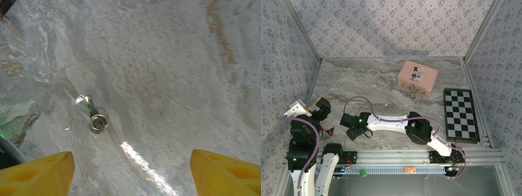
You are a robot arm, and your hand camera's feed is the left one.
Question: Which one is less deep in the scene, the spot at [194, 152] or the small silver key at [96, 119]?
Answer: the spot at [194, 152]

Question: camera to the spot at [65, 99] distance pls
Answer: around 14.1 centimetres

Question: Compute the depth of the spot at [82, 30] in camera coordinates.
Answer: around 13.3 centimetres

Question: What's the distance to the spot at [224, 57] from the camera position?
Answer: around 12.3 centimetres

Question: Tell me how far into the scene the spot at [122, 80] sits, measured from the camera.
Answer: around 13.3 centimetres

